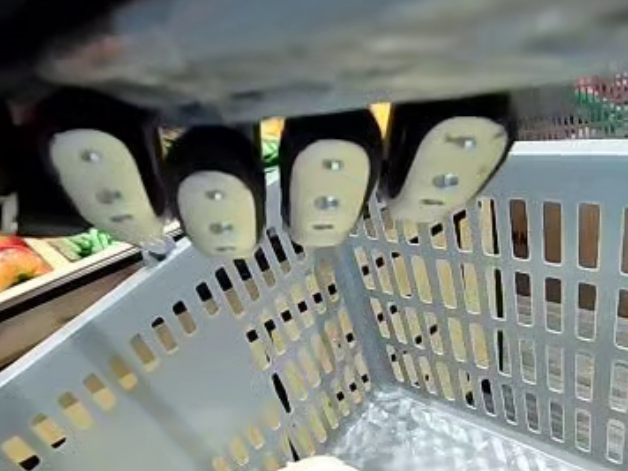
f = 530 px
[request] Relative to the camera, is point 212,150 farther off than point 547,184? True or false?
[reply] false
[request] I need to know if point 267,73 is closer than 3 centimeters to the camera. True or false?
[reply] false
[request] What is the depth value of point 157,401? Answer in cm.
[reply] 25 centimeters
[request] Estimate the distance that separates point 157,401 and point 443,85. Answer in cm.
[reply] 23 centimeters
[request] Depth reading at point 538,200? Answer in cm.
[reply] 25 centimeters
